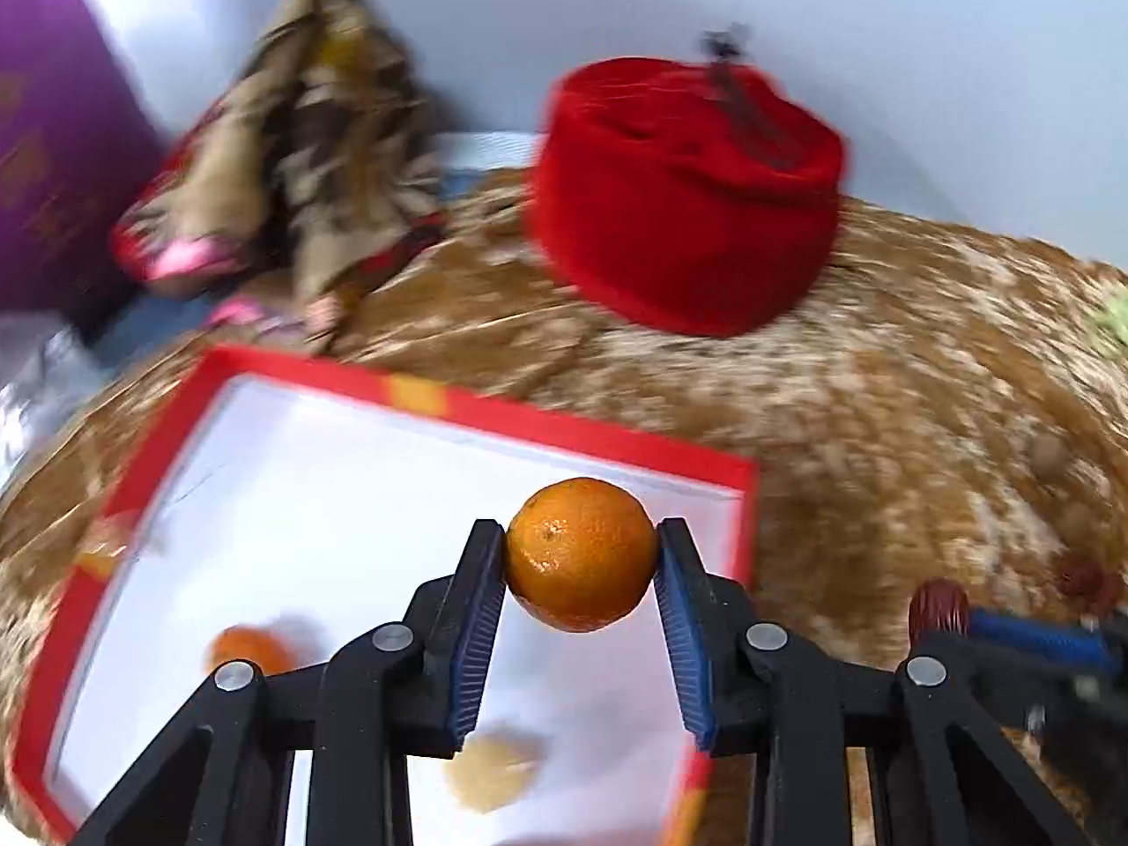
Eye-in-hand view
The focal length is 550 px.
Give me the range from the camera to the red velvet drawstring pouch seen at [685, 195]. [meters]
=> 0.211 meters.
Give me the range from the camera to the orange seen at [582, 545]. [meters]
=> 0.104 meters.
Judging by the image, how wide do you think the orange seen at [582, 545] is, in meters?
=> 0.031 meters.
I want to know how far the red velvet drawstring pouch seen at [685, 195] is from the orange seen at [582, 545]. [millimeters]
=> 160 millimeters.
